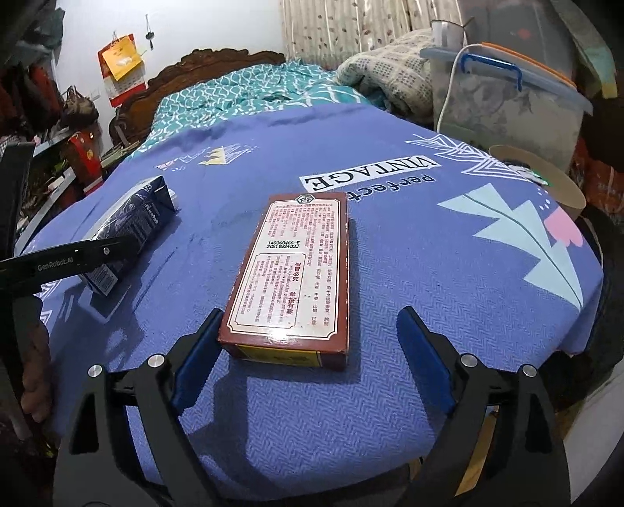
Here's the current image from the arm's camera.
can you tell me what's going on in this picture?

a black gripper with blue pads is reaching toward a small box on a blue patterned cloth, with a bed and plastic storage bins in the background.

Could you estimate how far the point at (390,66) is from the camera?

20.4 in

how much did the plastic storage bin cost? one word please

unknown

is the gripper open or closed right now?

it's open

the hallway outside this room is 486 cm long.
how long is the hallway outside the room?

486 cm

